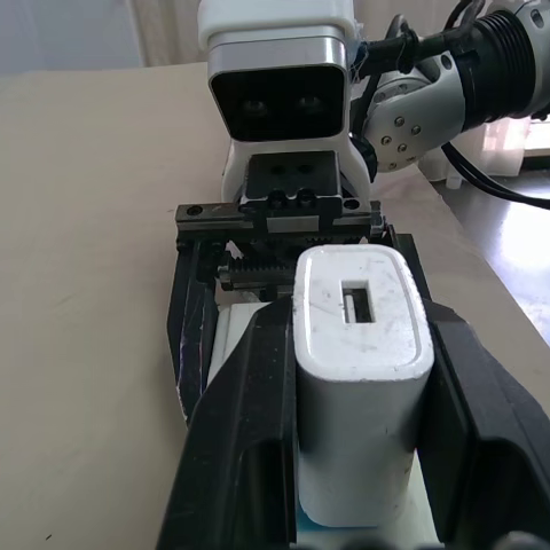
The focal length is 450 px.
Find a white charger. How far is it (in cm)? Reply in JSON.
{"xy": [360, 379], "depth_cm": 6.8}
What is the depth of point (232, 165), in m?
0.177
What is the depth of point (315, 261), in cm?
9.2
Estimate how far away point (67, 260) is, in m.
0.240
